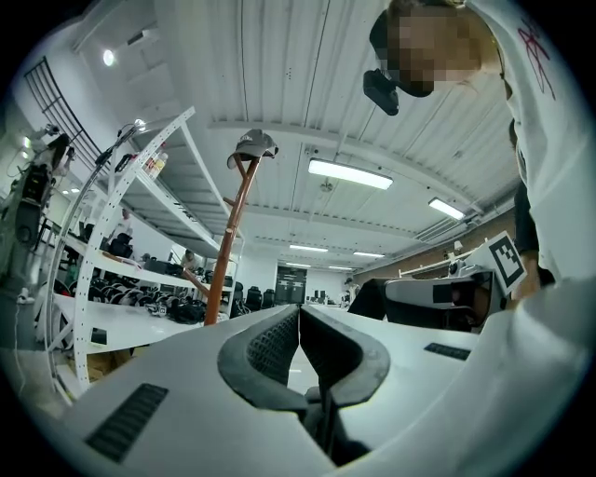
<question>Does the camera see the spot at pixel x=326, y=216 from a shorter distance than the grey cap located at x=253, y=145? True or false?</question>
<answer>false</answer>
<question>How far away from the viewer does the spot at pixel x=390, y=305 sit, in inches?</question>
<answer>5.3 in</answer>
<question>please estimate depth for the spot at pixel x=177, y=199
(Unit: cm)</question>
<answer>125.2 cm</answer>
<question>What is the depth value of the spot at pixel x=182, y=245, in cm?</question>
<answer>147.4 cm</answer>
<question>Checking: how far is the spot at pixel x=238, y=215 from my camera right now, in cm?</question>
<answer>40.3 cm</answer>
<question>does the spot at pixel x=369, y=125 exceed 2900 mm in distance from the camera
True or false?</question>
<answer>false</answer>
